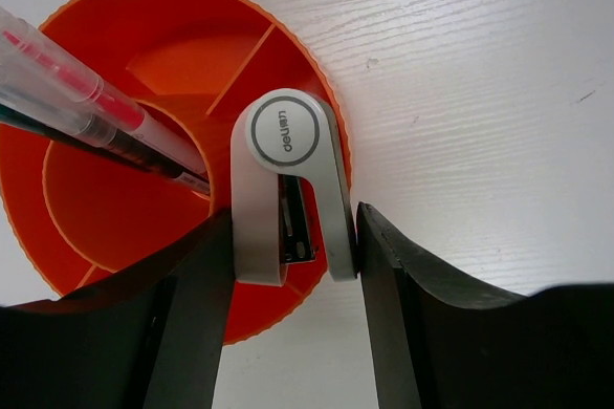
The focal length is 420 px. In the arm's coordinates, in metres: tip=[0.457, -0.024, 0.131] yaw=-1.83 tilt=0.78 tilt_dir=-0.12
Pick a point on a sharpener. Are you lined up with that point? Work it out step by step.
Sharpener: pixel (289, 142)
Going straight down, the gripper lands at: (297, 213)
Error right in the picture ≈ 0.002 m
Error up in the picture ≈ 0.027 m
Picture right, in the arm's axes = (cos(yaw), sin(yaw)) = (cos(-1.83), sin(-1.83)) = (-0.256, -0.967)
Picture up, in the arm's axes = (-sin(yaw), cos(yaw)) = (0.967, -0.256)
Move = error right × picture right + error up × picture up = 0.002 × (-0.256, -0.967) + 0.027 × (0.967, -0.256) = (0.026, -0.009) m
Goal = tip + move = (0.457, -0.024) + (0.026, -0.009) = (0.483, -0.033) m
Distance to move = √(0.026² + (-0.009)²) = 0.028 m
Lined up (within 0.02 m)? 0.028 ≥ 0.02, so no
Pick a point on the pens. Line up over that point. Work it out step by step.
Pens: pixel (69, 86)
Going straight down, the gripper lands at: (297, 213)
Error right in the picture ≈ -0.050 m
Error up in the picture ≈ 0.044 m
Picture right, in the arm's axes = (cos(yaw), sin(yaw)) = (cos(-1.83), sin(-1.83)) = (-0.256, -0.967)
Picture up, in the arm's axes = (-sin(yaw), cos(yaw)) = (0.967, -0.256)
Move = error right × picture right + error up × picture up = -0.050 × (-0.256, -0.967) + 0.044 × (0.967, -0.256) = (0.055, 0.037) m
Goal = tip + move = (0.457, -0.024) + (0.055, 0.037) = (0.512, 0.013) m
Distance to move = √(0.055² + 0.037²) = 0.066 m
Already lined up (within 0.02 m)? 0.066 ≥ 0.02, so no
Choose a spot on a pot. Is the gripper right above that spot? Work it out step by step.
Pot: pixel (174, 21)
Going straight down, the gripper lands at: (297, 213)
Error right in the picture ≈ -0.066 m
Error up in the picture ≈ 0.081 m
Picture right, in the arm's axes = (cos(yaw), sin(yaw)) = (cos(-1.83), sin(-1.83)) = (-0.256, -0.967)
Picture up, in the arm's axes = (-sin(yaw), cos(yaw)) = (0.967, -0.256)
Move = error right × picture right + error up × picture up = -0.066 × (-0.256, -0.967) + 0.081 × (0.967, -0.256) = (0.095, 0.043) m
Goal = tip + move = (0.457, -0.024) + (0.095, 0.043) = (0.552, 0.019) m
Distance to move = √(0.095² + 0.043²) = 0.104 m
Lined up (within 0.02 m)? 0.104 ≥ 0.02, so no
